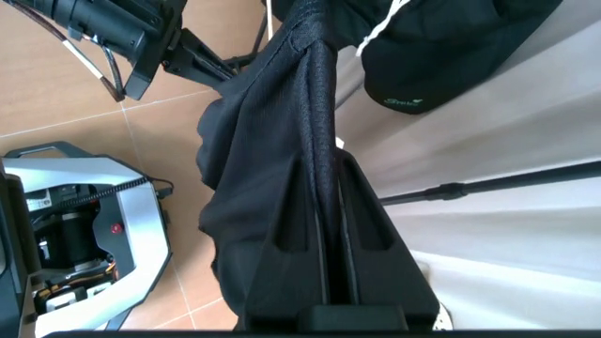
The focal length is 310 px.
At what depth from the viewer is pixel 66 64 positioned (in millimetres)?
1131

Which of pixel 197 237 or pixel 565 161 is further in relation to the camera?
pixel 197 237

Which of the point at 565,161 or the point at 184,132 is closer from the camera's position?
the point at 565,161

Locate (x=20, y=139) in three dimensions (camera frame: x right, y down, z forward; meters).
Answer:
(-0.971, -0.104, 1.047)

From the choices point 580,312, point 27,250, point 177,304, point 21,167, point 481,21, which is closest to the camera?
point 27,250

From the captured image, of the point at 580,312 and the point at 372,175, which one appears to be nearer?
the point at 580,312

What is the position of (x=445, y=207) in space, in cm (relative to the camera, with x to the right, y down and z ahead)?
(46.8, 11.9, 93.6)

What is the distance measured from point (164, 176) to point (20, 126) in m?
0.51

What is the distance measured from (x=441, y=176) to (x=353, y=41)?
1.509ft

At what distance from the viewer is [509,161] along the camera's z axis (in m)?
0.64

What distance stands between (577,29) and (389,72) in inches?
12.46

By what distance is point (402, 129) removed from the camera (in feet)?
2.94

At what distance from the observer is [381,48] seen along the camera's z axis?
0.63 m

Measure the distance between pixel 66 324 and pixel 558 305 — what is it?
1217mm

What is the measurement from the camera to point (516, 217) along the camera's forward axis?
70.8 centimetres

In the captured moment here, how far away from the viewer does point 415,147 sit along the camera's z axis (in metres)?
0.96

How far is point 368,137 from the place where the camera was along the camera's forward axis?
3.718 ft

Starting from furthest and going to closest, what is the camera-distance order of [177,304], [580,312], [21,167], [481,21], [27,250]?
[177,304] → [21,167] → [580,312] → [481,21] → [27,250]

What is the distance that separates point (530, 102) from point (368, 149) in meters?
0.56

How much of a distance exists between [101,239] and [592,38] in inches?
46.42

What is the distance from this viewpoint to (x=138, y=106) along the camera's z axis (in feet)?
3.90

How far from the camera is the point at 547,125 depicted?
57.0 centimetres

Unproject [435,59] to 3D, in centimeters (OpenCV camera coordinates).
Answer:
(28.3, -22.3, 60.6)
